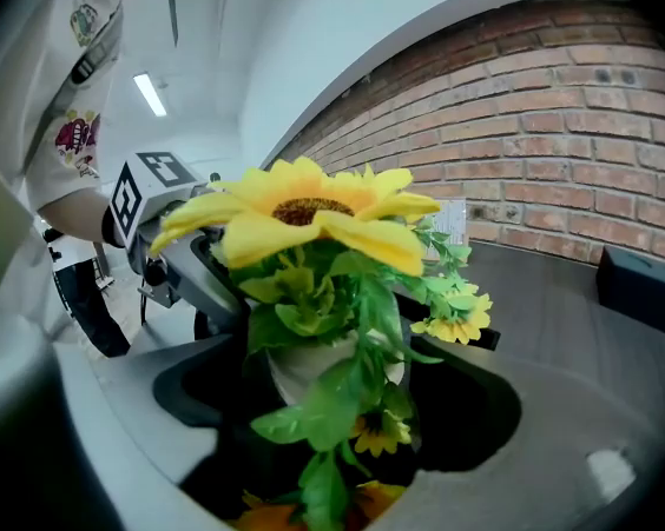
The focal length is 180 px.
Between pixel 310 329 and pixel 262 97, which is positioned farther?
pixel 262 97

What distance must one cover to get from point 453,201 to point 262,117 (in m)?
1.92

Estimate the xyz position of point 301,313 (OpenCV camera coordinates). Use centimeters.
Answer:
(-1.3, 2.0, 7.3)

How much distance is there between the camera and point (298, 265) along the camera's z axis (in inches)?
2.83

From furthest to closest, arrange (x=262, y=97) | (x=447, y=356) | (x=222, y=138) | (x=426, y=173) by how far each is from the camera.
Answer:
1. (x=222, y=138)
2. (x=262, y=97)
3. (x=426, y=173)
4. (x=447, y=356)

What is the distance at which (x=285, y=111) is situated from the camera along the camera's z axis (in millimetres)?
926

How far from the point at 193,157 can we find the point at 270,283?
4.25 meters

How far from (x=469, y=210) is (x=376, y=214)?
21.75 inches

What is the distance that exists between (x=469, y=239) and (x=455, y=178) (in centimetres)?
19.0

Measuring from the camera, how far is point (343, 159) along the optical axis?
838 millimetres

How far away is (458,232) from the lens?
0.34 metres

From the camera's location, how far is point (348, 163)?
2.676ft

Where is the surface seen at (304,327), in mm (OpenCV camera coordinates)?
(-11, 26, 72)

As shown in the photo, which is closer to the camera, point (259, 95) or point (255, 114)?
point (259, 95)

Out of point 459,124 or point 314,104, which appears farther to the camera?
point 314,104

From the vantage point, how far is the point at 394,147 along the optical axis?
22.67 inches

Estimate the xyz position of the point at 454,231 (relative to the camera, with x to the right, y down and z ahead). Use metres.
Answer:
(0.267, -0.071, 0.343)

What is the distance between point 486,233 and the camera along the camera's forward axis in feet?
1.36

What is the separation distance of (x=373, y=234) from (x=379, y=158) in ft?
2.49

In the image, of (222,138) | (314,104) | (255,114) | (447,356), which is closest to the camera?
(447,356)

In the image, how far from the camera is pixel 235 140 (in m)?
2.79

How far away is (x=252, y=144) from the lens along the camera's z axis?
1.91m

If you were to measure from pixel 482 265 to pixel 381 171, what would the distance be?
1.772ft
